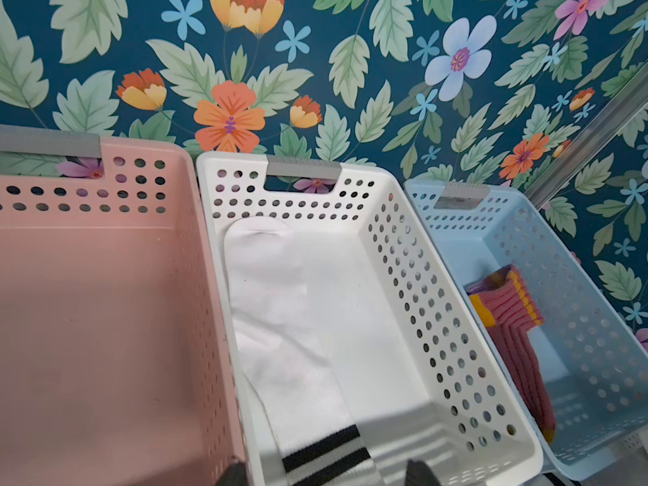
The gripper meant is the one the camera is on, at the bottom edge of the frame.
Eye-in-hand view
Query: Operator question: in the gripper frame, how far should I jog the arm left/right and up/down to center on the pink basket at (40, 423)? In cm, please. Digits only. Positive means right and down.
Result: -18.7, 9.2
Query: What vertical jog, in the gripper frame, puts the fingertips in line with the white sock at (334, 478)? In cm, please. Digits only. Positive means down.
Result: 16.3
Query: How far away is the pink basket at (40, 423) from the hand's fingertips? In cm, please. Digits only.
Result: 23.2
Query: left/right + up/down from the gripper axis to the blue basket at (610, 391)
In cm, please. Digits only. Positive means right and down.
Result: 31.8, 20.4
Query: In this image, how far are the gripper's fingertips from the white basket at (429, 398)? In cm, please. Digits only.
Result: 27.8
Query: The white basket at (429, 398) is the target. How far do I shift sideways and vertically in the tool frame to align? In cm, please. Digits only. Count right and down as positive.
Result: 9.5, 16.9
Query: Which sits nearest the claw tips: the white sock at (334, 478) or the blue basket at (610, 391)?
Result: white sock
